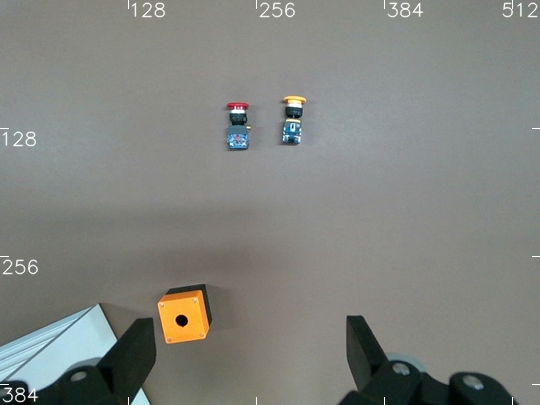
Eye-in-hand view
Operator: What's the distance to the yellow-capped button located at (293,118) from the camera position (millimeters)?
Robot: 557
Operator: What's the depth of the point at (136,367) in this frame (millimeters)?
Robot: 129
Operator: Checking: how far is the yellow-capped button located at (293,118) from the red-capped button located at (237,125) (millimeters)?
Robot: 96
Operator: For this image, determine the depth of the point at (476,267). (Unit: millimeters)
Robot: 606
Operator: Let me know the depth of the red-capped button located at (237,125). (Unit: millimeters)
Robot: 560
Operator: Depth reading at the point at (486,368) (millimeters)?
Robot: 631
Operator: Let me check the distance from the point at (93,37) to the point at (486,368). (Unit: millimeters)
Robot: 955
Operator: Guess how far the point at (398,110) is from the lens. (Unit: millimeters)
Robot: 572
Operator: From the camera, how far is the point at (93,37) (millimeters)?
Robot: 564
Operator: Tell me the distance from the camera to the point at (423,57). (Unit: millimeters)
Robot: 560
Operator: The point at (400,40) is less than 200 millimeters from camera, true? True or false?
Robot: False.
